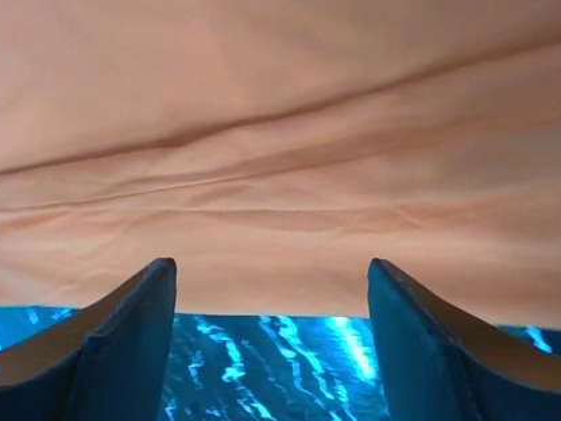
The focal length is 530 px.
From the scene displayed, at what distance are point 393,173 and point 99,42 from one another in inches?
4.84

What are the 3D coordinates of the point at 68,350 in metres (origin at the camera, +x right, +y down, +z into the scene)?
(-0.034, 0.022, 0.083)

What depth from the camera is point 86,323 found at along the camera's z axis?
0.096m

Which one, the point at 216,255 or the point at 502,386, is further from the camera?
the point at 216,255

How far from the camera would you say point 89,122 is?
0.234m

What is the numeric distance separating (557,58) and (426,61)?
3.5 cm

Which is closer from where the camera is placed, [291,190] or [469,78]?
[469,78]

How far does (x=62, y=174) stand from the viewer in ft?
0.859

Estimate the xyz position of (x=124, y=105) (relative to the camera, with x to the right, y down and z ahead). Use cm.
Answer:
(-6.5, -4.4, 21.9)

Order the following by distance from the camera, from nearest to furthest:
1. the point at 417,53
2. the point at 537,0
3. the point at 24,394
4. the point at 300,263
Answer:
1. the point at 24,394
2. the point at 537,0
3. the point at 417,53
4. the point at 300,263

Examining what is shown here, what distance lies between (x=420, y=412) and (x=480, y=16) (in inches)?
4.20

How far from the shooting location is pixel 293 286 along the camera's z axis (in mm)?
246

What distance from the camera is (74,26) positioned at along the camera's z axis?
203 millimetres

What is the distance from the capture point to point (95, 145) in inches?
9.57

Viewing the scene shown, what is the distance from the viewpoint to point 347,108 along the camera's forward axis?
0.178 m

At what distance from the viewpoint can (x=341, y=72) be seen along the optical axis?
0.563 feet

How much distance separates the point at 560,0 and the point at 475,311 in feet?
0.411

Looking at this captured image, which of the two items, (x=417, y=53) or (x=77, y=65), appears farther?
(x=77, y=65)

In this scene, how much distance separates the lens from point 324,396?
308mm

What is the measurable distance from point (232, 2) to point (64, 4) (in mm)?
73

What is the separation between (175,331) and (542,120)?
0.247 metres

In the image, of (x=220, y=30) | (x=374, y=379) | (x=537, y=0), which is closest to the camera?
(x=537, y=0)

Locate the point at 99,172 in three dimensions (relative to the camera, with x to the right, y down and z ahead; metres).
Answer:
(-0.086, -0.018, 0.250)
